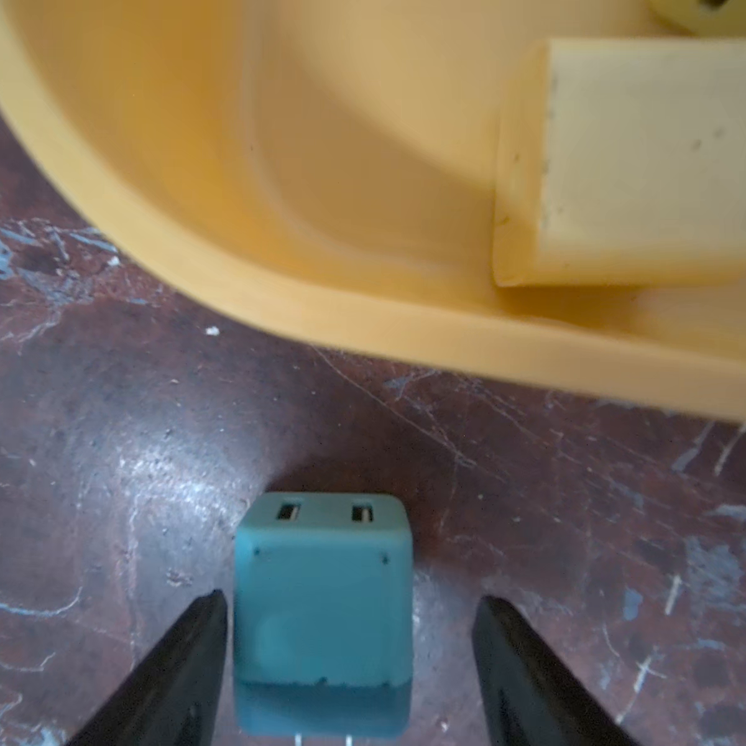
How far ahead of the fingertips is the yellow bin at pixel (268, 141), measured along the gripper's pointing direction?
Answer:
5.0 centimetres
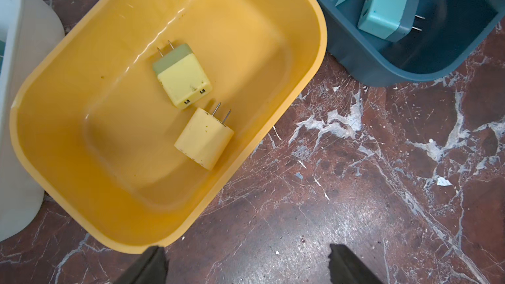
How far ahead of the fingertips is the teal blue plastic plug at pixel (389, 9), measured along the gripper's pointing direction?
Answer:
18.8 centimetres
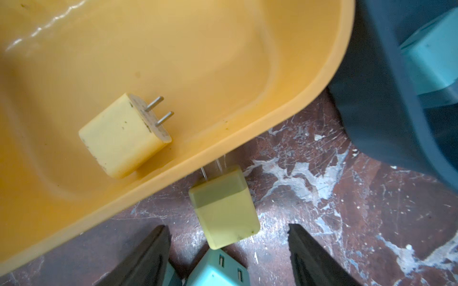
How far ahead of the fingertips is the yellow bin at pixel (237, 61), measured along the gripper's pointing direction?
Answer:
8.1 centimetres
